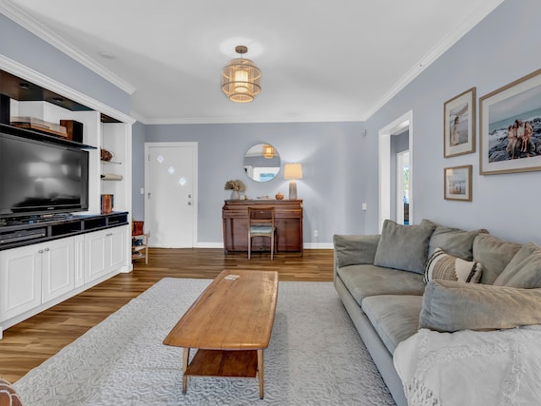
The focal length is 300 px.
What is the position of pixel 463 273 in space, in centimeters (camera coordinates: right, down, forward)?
(118, 43, 183)

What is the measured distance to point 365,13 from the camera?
2.45 metres

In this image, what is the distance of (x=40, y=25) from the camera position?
257cm

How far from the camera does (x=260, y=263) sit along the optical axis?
450 centimetres

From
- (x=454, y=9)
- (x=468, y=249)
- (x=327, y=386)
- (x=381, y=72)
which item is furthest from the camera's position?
(x=381, y=72)

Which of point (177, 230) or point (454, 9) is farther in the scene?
point (177, 230)

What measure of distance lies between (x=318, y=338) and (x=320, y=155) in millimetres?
4014

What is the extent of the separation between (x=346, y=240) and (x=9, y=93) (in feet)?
11.3

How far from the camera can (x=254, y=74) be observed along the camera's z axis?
9.93 ft

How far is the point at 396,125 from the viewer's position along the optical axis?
4.08m

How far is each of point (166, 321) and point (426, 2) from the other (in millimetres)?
3289

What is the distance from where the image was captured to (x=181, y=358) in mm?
1939

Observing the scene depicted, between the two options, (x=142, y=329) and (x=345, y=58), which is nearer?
(x=142, y=329)

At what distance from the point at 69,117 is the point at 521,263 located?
4264mm

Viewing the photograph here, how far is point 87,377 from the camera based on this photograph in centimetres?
174

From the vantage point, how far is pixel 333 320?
2503 millimetres

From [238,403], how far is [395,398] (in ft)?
2.54

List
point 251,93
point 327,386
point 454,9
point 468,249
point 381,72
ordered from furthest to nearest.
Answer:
point 381,72, point 251,93, point 454,9, point 468,249, point 327,386

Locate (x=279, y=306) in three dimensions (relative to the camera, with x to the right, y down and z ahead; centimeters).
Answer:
(8, 98, 281)

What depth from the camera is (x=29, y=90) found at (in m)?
2.73

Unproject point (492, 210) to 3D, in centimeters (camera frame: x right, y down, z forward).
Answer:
(165, 6, 224)

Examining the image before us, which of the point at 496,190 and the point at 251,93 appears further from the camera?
the point at 251,93

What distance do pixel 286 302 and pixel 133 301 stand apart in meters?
1.51
